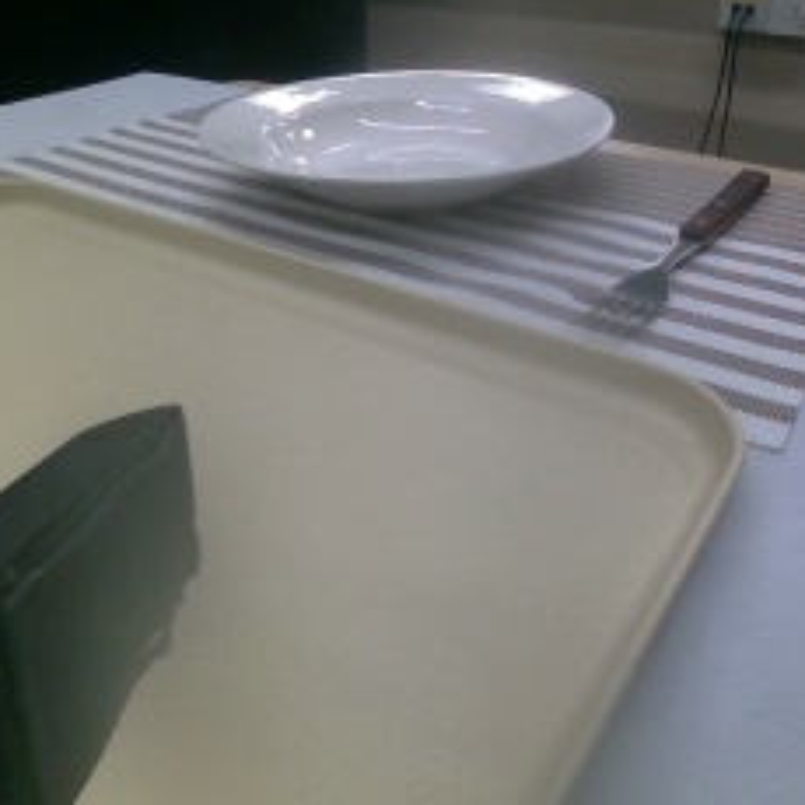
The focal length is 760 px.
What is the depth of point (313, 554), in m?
0.181
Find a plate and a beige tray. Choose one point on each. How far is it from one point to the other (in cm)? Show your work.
Plate: pixel (421, 138), depth ≈ 44.7 cm
Beige tray: pixel (463, 474), depth ≈ 20.5 cm
Offset across the image ≈ 17.2 cm
Depth offset = 44.7 − 20.5 = 24.2 cm
Straight-line distance = √(offset across the image² + depth offset²) = √(17.2² + 24.2²) = 29.7 cm
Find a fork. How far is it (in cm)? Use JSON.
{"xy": [631, 299], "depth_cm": 29.5}
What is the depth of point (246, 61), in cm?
109.2
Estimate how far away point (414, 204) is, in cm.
34.5
